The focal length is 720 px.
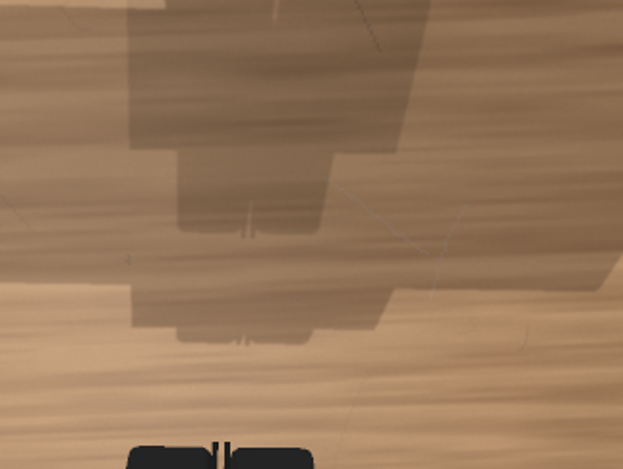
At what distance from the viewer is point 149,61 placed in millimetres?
133

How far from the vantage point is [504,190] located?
15.1cm

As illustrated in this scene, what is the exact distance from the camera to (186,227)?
0.480 ft

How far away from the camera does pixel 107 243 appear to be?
146 millimetres

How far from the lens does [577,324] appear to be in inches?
6.49

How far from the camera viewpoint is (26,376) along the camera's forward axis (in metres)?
0.155
